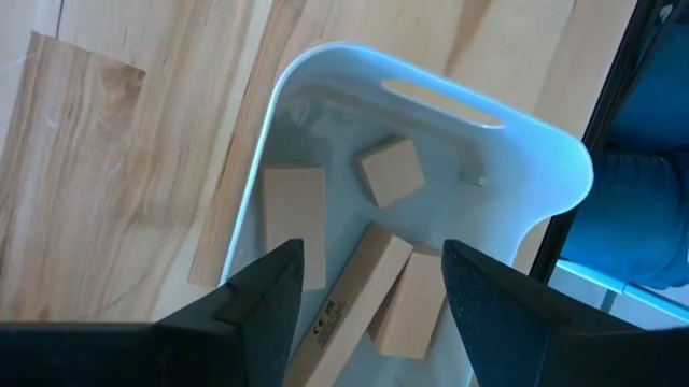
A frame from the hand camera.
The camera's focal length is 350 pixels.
Distance from the fingertips to the white tray at (549,161): 0.10 m.
